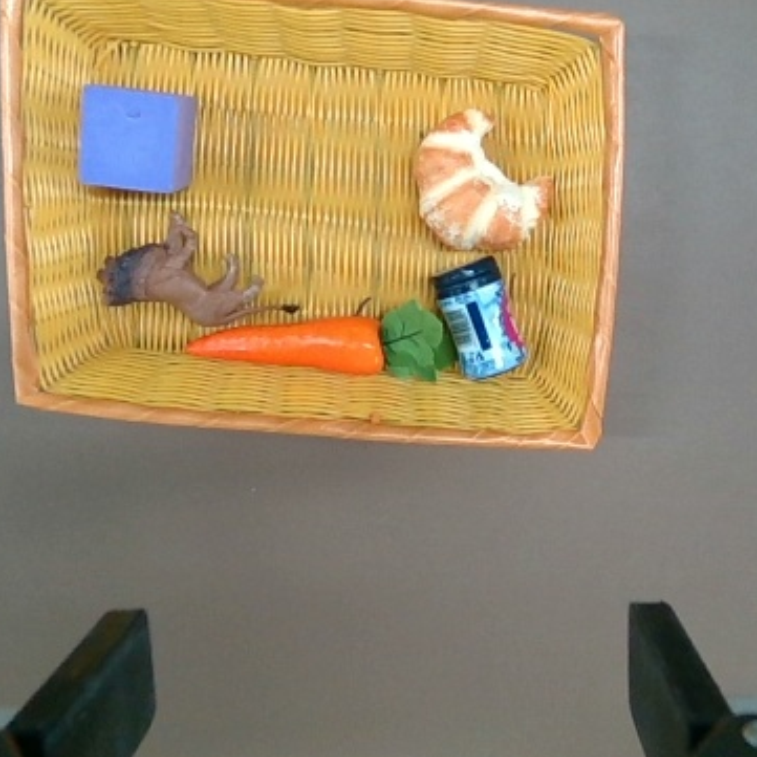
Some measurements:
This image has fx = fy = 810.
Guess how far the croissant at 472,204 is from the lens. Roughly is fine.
Approximately 21 in.
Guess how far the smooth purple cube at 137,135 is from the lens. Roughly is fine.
Approximately 20 in.
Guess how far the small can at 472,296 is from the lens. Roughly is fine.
Approximately 22 in.
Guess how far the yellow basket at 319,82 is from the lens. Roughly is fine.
Approximately 22 in.
